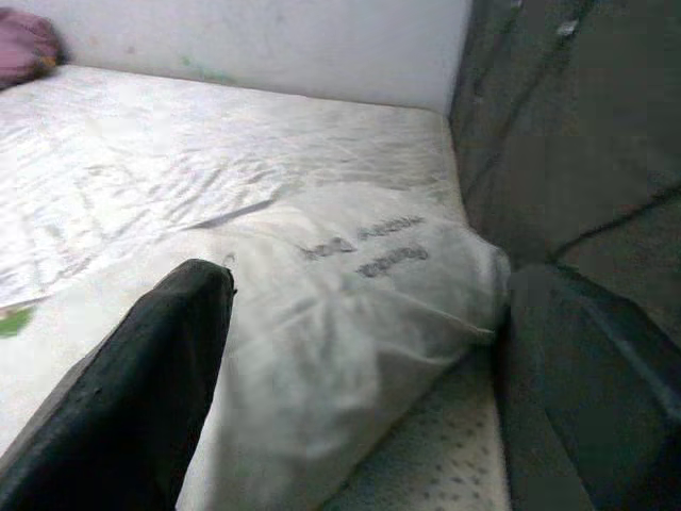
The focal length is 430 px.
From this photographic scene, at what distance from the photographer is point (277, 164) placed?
93.5cm

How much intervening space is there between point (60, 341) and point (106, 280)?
0.078 m

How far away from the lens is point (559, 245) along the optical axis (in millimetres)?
387

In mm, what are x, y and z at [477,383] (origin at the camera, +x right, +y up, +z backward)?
(156, -152, -500)

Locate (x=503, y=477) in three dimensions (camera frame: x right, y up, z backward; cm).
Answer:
(15.7, -21.7, -41.8)

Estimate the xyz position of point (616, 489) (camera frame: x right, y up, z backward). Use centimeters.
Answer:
(4.3, -3.7, -6.9)

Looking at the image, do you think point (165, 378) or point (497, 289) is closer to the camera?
point (165, 378)

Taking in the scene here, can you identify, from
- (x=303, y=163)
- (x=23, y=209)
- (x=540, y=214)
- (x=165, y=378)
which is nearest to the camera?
(x=165, y=378)

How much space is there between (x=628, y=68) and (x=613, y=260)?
14.6 centimetres

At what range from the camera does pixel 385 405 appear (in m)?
0.363

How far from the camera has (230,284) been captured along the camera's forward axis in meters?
0.102

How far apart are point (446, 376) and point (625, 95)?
32.9cm

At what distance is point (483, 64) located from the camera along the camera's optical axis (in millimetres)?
832

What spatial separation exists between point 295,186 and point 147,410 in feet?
2.684

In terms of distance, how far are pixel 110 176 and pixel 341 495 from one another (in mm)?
733

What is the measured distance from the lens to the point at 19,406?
11.50 inches

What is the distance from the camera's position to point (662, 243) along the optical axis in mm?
254

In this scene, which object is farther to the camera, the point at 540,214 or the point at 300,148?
the point at 300,148

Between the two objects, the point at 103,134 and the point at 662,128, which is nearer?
the point at 662,128

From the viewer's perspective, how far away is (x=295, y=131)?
108.8cm

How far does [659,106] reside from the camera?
11.06 inches

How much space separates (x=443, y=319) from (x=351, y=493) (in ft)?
0.592

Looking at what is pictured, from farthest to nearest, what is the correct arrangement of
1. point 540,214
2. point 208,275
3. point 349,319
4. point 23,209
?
point 23,209 → point 540,214 → point 349,319 → point 208,275
